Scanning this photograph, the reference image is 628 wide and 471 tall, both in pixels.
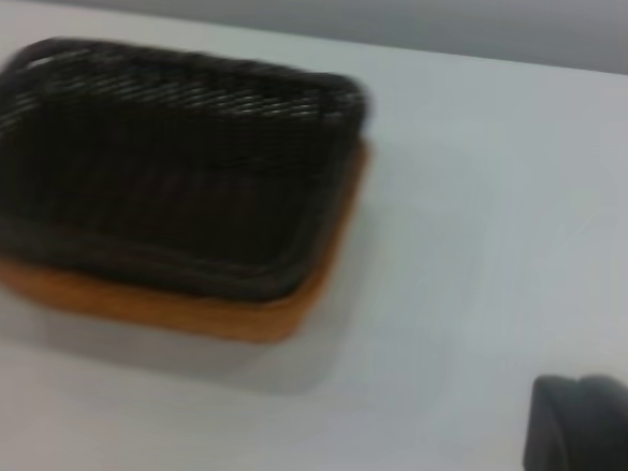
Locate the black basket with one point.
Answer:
(165,166)

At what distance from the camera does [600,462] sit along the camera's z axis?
92mm

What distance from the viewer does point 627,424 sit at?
0.104 m

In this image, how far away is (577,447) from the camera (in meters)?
0.098

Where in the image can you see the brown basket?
[198,311]

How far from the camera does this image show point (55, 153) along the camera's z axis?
0.565m

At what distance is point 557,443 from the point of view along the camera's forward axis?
0.350 feet
